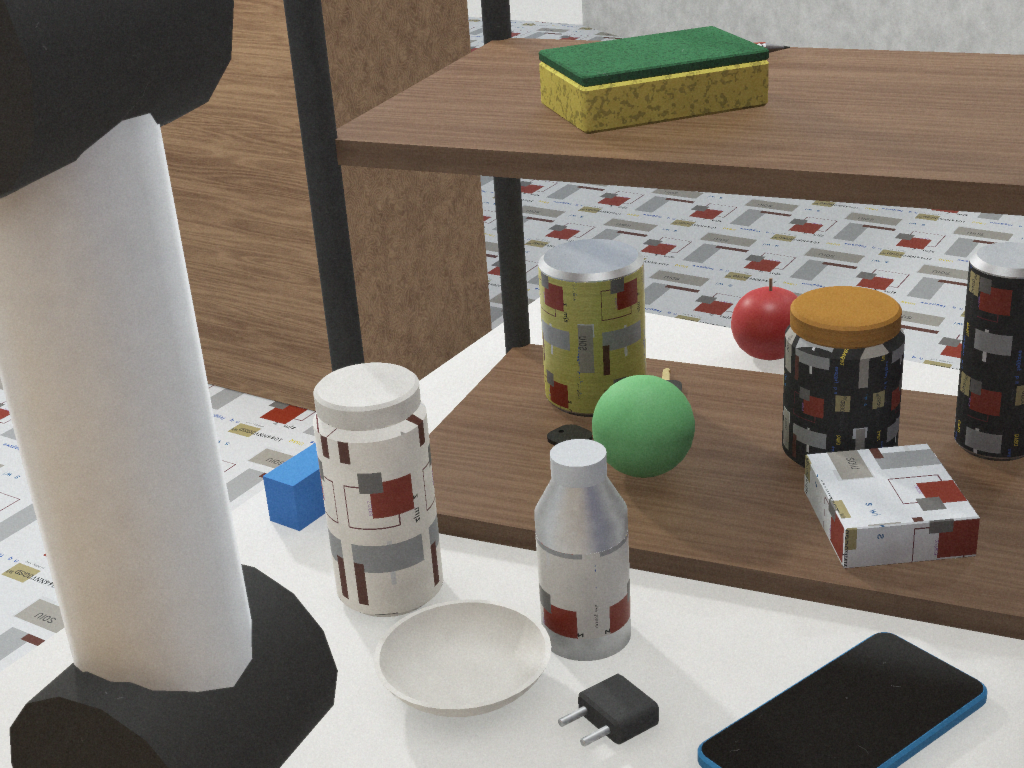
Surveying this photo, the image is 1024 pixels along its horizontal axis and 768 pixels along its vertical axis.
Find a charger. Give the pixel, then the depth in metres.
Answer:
(614, 710), 0.711 metres

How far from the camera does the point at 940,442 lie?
36.80 inches

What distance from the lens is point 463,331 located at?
3.06m

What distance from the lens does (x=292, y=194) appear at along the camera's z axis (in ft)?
8.83

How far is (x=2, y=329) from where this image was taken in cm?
39.6

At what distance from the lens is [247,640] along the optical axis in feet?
1.53

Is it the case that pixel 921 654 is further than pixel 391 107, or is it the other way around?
pixel 391 107

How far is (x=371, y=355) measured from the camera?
278.9 cm

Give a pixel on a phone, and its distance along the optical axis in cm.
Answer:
(852, 712), 70.9 cm

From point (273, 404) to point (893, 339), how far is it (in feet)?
7.27

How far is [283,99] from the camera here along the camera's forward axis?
260.3 cm

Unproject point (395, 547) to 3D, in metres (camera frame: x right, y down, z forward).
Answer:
(-0.066, 0.093, 0.795)

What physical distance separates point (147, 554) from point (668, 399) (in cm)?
50.9

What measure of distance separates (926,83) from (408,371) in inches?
13.82

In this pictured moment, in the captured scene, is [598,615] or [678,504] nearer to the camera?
[598,615]

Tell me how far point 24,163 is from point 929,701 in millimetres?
540

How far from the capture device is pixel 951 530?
2.636 feet

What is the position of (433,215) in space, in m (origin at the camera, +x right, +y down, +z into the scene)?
(-0.161, -0.346, 2.880)
